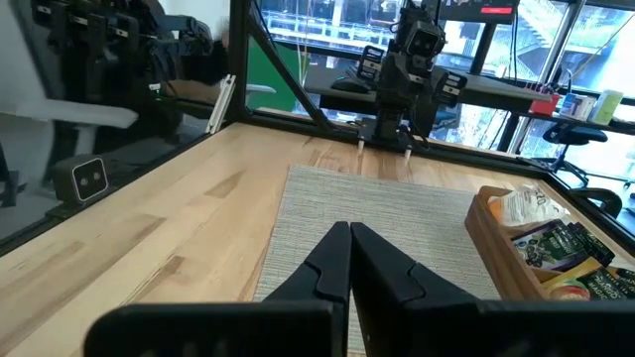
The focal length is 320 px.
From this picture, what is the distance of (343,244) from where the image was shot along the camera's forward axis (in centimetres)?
8.6

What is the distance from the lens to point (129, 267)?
0.302 m

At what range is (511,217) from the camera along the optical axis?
0.405m

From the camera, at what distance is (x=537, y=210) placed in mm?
388

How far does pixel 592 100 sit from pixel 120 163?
266.8cm

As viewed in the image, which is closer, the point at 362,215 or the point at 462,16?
the point at 362,215

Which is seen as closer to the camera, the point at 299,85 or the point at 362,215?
the point at 362,215

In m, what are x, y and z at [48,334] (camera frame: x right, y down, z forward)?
(-0.201, 0.112, 0.232)

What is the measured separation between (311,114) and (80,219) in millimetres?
500

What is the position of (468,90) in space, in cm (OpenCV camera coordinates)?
(46.6, -29.0, 103.4)

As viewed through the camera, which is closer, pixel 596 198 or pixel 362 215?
pixel 362 215

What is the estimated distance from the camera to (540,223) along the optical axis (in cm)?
37.6

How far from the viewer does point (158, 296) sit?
27.8 cm

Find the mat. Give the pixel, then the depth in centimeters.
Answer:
[375,210], 47.5 centimeters

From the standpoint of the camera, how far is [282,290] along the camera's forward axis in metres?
0.063

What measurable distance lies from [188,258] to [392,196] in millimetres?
324

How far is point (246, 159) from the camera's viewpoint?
57.4 cm

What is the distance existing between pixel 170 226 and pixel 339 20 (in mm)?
3352
